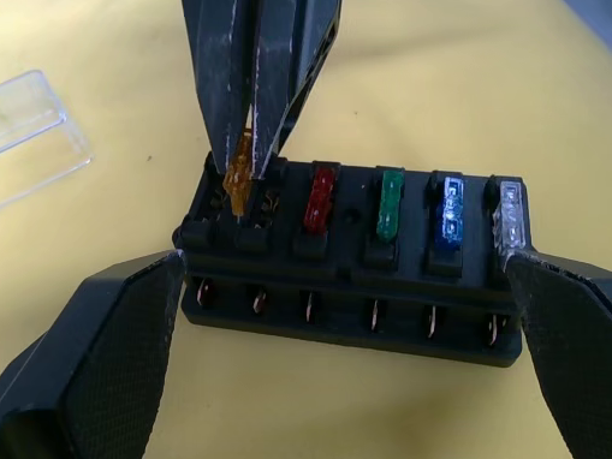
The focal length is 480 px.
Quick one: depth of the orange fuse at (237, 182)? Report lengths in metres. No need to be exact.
0.11 m
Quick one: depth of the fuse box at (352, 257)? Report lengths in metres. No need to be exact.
0.12 m
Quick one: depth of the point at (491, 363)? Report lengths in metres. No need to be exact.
0.12 m
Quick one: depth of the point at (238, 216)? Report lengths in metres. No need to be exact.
0.12 m
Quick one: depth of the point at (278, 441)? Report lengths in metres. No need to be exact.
0.12 m
